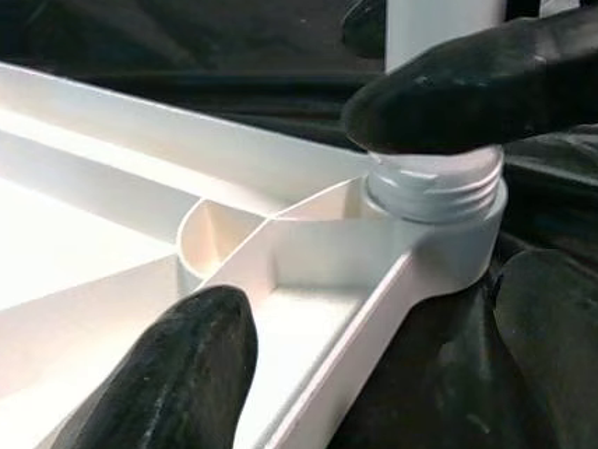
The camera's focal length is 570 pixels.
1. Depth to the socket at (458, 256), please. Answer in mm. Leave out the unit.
201
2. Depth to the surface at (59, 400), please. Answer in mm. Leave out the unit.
175
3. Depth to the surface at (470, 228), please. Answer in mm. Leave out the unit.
193
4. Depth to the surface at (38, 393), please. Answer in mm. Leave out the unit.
179
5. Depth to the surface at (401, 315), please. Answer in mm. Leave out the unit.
199
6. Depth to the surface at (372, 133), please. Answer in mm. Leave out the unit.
148
